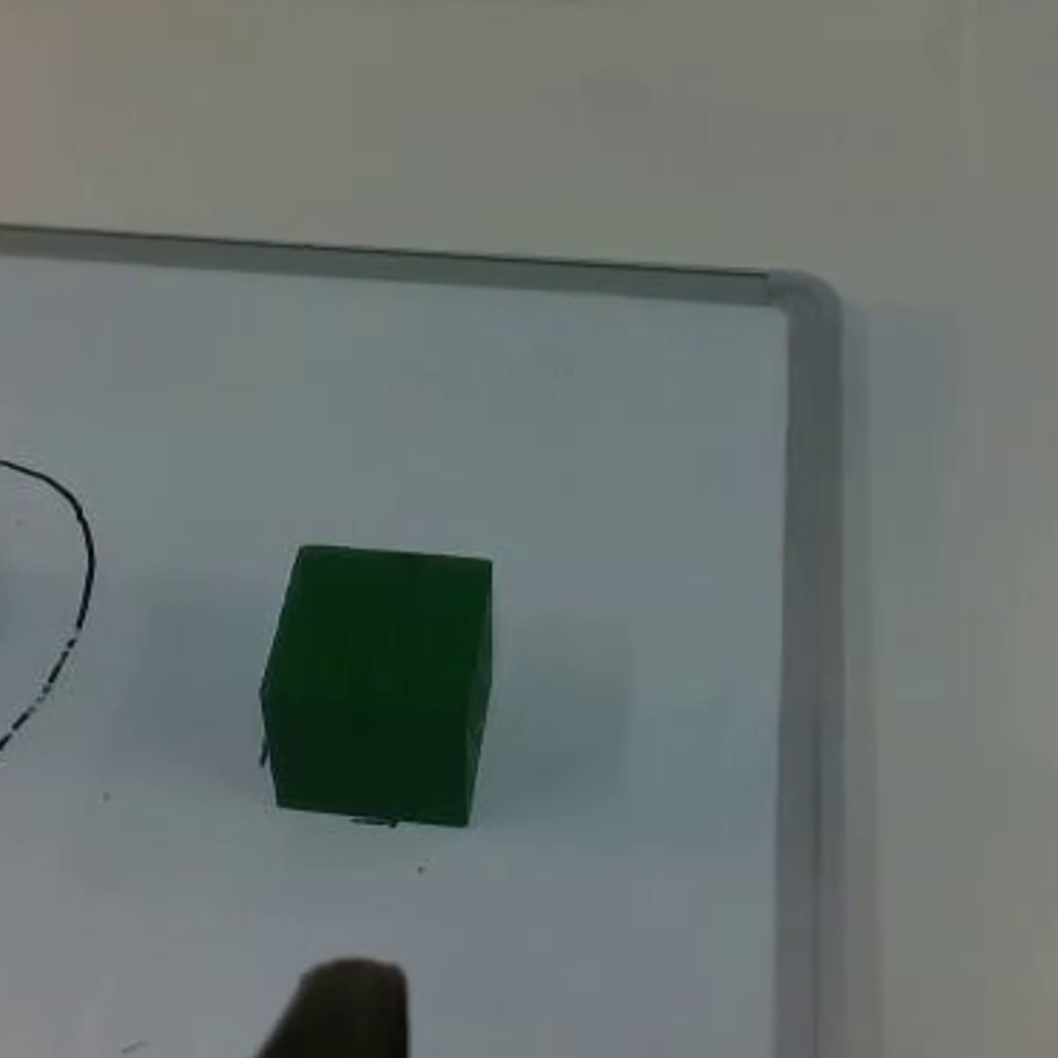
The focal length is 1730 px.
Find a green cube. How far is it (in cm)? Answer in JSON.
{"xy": [376, 689], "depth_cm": 39.4}
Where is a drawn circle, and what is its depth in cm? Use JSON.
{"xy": [35, 476], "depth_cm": 51.8}
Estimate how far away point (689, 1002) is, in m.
0.395
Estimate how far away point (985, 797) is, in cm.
43.2
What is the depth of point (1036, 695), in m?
0.453
